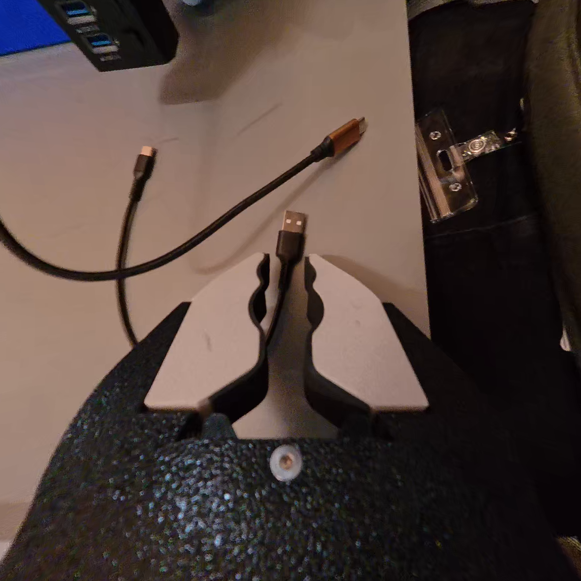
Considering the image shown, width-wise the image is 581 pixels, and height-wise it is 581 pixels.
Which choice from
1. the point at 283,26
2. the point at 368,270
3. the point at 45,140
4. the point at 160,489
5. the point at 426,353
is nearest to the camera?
the point at 160,489

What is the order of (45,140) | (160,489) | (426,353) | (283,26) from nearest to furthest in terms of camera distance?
1. (160,489)
2. (426,353)
3. (283,26)
4. (45,140)

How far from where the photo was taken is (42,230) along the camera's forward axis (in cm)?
19.2

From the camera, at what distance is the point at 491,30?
0.18 m

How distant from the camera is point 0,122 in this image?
0.684ft

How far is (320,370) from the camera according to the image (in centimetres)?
7.2

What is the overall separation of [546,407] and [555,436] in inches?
0.62

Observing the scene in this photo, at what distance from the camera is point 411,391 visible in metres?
0.07

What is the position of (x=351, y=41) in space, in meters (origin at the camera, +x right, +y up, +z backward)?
(0.038, 0.158, -0.162)

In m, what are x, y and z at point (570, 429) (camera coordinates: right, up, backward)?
(0.155, -0.076, -0.153)

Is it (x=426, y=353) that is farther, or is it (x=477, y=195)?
(x=477, y=195)

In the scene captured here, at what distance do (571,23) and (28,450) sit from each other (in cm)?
38.4

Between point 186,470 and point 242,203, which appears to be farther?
point 242,203

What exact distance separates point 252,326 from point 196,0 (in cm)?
23.7

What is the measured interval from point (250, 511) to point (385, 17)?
0.24m

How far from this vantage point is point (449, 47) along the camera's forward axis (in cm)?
18.1

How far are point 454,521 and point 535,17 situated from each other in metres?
0.26

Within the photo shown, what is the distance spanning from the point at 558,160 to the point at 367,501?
0.554ft

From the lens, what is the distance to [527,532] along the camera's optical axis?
46mm

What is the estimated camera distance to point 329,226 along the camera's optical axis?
0.512 feet

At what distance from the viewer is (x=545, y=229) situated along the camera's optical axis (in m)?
0.15

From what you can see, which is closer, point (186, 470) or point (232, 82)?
point (186, 470)

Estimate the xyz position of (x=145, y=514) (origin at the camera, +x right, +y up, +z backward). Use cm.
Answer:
(-2.3, -3.6, -4.4)
